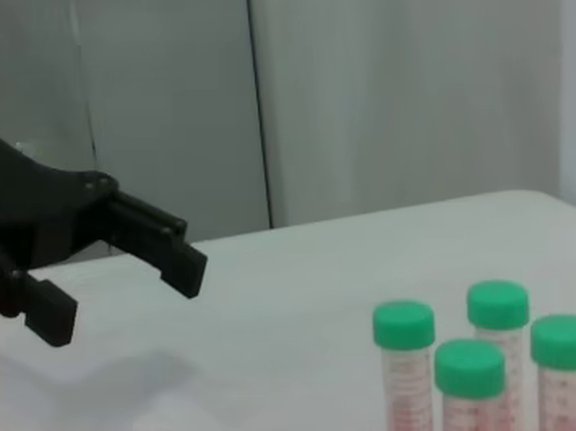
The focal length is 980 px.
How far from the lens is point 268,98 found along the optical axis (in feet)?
5.56

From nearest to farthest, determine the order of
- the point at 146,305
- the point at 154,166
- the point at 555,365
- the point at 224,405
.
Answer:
1. the point at 555,365
2. the point at 224,405
3. the point at 146,305
4. the point at 154,166

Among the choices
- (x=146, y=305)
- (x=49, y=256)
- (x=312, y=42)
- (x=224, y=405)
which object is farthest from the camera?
(x=312, y=42)

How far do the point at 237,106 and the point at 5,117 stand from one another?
0.43m

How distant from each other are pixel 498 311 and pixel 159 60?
4.791 ft

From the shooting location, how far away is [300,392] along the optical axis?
57.0 centimetres

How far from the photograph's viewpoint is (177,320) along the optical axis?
0.68 m

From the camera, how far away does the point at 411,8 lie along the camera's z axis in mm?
1192

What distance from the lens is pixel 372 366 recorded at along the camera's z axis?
1.956ft

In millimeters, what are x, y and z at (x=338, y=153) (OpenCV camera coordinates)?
(76, -94, 1475)

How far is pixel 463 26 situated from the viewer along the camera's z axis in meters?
1.10

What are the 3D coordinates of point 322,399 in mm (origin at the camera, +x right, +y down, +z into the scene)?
(19, 104, 560)

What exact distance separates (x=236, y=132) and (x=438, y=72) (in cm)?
67.5

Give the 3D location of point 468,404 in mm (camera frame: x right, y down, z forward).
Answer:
(57, 60, 319)

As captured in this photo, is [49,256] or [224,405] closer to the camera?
[49,256]

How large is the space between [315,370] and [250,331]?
7.3 cm

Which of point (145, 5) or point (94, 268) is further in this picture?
point (145, 5)

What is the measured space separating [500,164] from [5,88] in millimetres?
1034

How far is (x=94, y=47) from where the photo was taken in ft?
5.72

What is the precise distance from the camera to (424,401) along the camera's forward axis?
0.35 m

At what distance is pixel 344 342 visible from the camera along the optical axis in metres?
0.63

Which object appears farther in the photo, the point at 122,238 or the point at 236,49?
the point at 236,49

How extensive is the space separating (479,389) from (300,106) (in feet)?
4.20
